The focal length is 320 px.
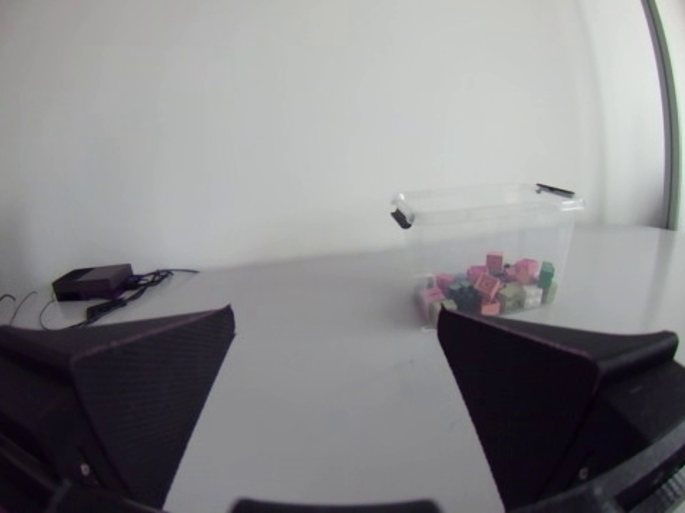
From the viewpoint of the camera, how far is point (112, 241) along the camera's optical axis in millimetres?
756

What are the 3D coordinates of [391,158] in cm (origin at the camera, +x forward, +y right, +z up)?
(75.8, 12.1, 23.7)

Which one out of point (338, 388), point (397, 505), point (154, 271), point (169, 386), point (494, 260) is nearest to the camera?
point (169, 386)

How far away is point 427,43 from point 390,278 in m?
0.592

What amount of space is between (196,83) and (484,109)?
0.745m

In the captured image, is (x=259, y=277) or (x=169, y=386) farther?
(x=259, y=277)

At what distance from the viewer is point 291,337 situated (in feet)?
1.567

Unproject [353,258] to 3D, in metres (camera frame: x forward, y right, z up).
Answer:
(0.781, 0.026, -0.005)

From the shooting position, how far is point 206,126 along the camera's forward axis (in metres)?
0.692

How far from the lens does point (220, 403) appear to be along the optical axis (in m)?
0.340

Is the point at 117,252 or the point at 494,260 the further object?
the point at 117,252

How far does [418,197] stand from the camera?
0.541m

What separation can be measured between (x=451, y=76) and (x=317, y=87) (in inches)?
13.63

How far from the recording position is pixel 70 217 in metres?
0.720

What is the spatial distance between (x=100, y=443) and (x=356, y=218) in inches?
30.39

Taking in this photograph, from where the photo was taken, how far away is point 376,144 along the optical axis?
744mm

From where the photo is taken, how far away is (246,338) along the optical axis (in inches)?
18.91

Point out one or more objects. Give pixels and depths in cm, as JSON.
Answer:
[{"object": "container", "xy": [423, 244], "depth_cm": 39.6}]
